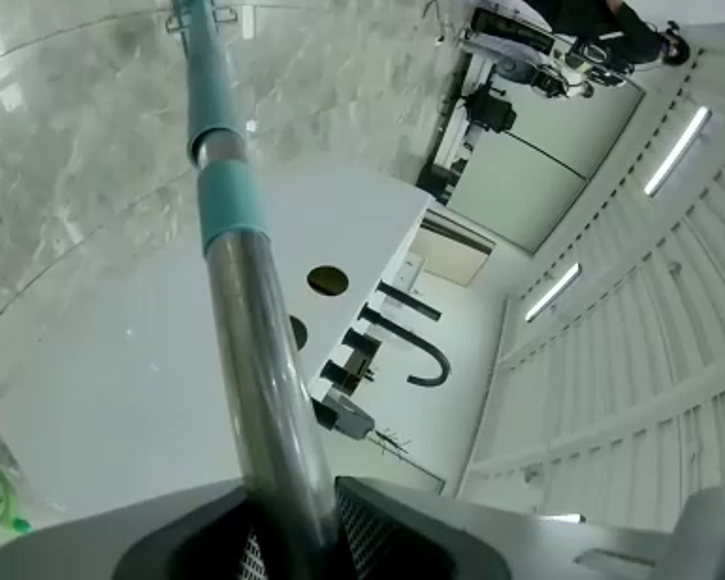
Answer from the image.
Camera-to-metal pole near (255,358) range? -> 9.9 centimetres
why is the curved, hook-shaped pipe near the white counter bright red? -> it's not red, the curved pipe is black.
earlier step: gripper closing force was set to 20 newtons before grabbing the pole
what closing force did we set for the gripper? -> 20 newtons
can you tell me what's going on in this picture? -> a gripper is holding a pole with teal parts in a room with a pale marbled surface, a white counter with round holes, and long ceiling lights, all seen at a tilted angle.
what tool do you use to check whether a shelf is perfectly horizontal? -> a spirit level
distance from camera to the spot at pixel (351,552)? -> 7.7 centimetres
Estimate the camera's range to the spot at pixel (543,426). -> 295.4 centimetres
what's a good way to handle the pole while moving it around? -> grip it firmly and move slowly
What's the camera's distance to the spot at pixel (253,364)? -> 9.8 centimetres
